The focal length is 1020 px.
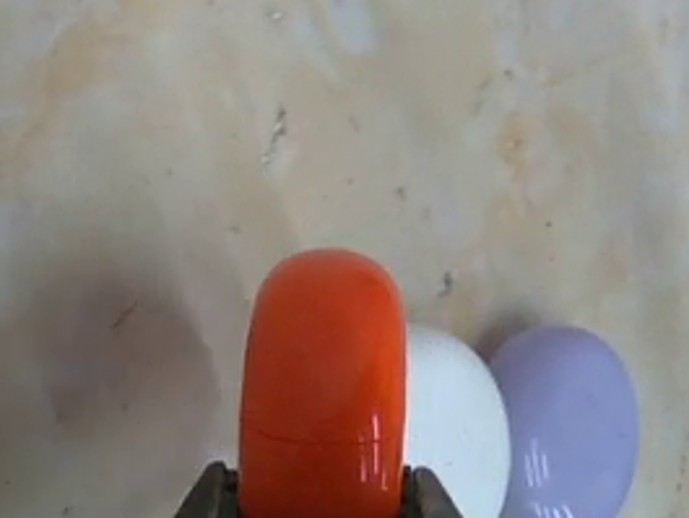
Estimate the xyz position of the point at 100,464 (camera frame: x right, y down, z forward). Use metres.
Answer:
(-0.038, 0.032, 0.153)

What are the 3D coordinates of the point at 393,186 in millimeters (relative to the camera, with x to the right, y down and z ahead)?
(10, -14, 206)

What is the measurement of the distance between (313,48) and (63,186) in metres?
0.06

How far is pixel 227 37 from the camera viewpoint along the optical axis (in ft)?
0.58

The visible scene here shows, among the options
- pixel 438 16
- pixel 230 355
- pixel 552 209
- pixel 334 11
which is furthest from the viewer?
pixel 552 209

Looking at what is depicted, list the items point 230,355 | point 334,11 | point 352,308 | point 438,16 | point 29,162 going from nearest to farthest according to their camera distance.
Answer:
1. point 352,308
2. point 29,162
3. point 230,355
4. point 334,11
5. point 438,16

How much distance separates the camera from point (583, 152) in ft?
0.84

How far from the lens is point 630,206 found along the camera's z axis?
0.893ft

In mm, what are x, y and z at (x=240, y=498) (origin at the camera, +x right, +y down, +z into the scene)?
(-13, 29, 120)

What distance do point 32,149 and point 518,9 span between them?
131 millimetres

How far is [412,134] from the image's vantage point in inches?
8.32

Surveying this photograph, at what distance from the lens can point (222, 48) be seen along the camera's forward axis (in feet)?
0.58

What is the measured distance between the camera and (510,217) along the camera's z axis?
23.4cm

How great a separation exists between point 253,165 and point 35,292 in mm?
48

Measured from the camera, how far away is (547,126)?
0.25 m

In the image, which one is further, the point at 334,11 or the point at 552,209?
the point at 552,209

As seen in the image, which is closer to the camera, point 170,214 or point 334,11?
point 170,214

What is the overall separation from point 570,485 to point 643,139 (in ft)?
0.36

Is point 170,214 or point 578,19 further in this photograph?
point 578,19

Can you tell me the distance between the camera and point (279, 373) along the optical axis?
0.12 meters

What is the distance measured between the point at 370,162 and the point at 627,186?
100 mm

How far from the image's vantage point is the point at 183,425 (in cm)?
16.5

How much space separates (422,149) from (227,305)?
0.06m
